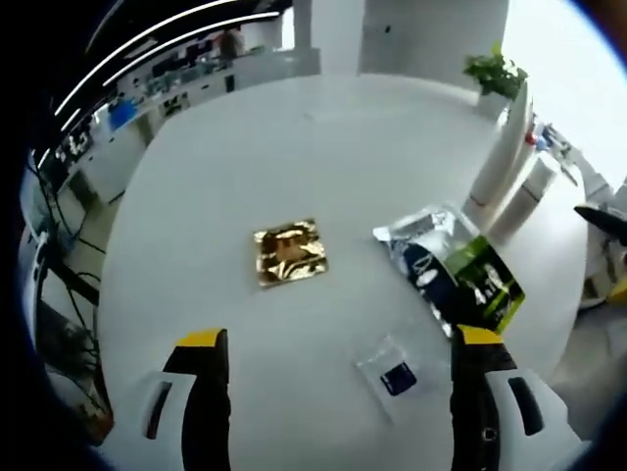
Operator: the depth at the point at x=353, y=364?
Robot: Approximately 13.4 centimetres.
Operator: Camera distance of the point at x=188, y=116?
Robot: Close to 49.4 centimetres.
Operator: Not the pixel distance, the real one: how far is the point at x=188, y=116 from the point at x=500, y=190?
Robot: About 85.4 centimetres, straight-line.
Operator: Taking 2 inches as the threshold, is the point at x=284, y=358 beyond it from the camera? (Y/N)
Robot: Y.
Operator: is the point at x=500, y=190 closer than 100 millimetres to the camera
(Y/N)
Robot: N.
